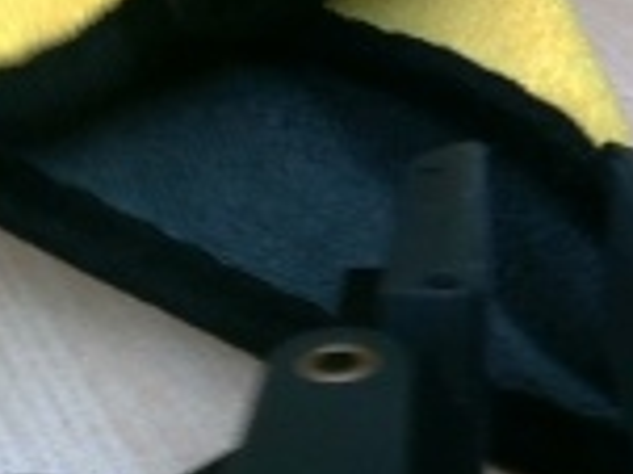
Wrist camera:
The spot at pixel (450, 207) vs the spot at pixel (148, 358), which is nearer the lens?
the spot at pixel (450, 207)
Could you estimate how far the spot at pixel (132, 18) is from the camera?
15.3 centimetres
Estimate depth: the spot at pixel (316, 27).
16.1 centimetres
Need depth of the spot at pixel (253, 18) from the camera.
15.0 centimetres
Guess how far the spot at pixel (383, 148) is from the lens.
14.4 centimetres
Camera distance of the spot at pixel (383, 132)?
14.7 centimetres
